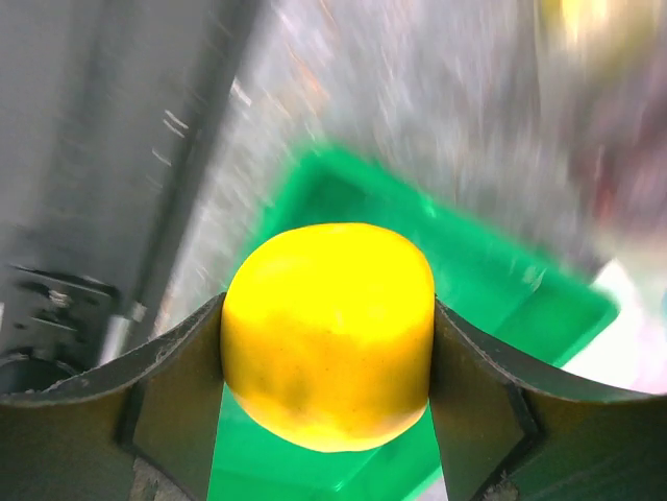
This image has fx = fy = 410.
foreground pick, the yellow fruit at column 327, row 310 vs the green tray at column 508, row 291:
yellow fruit
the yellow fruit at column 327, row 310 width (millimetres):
64
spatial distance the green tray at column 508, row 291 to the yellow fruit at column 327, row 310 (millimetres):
263
